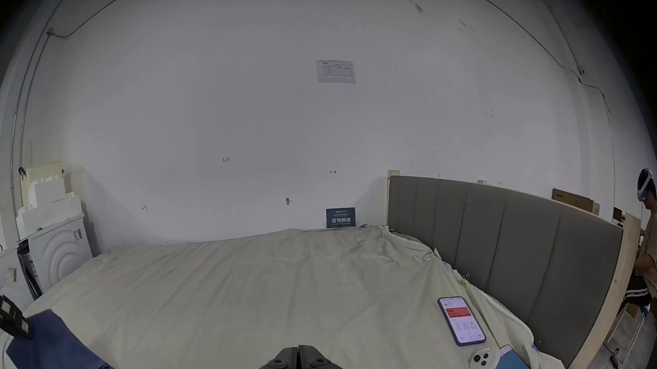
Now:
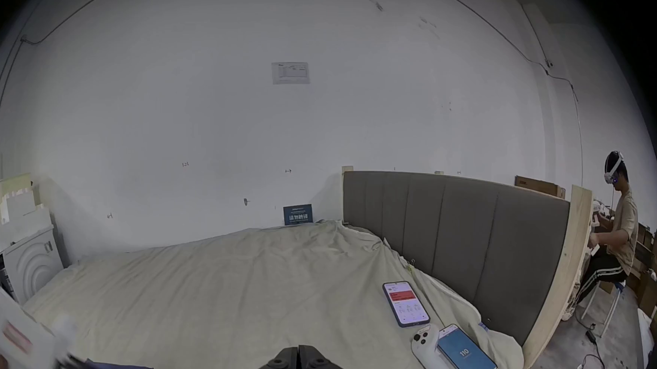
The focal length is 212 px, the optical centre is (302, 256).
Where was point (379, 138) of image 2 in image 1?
[425, 143]
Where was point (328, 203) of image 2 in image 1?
[371, 207]
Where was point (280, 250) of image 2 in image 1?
[327, 255]
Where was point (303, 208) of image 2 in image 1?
[346, 211]
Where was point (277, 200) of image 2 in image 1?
[320, 202]
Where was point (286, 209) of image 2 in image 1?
[329, 211]
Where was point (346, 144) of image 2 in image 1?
[392, 148]
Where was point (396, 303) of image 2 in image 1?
[453, 320]
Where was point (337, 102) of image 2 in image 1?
[383, 103]
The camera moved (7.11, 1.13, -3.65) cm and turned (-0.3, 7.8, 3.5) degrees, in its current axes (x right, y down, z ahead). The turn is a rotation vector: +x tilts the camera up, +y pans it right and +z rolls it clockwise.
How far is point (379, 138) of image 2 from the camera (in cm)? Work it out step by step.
Match in image 1: (425, 143)
Lens distortion: too large to triangulate
Depth by eye ≈ 120.5 cm
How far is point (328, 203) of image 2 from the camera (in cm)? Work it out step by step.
Match in image 1: (371, 207)
Lens distortion: small
With the camera's turn undone = (371, 207) rotated by (0.3, -7.8, -3.5) degrees = (337, 204)
Shift in x = 337 - 328 = 9 px, too small to triangulate
Depth by eye ≈ 130.7 cm
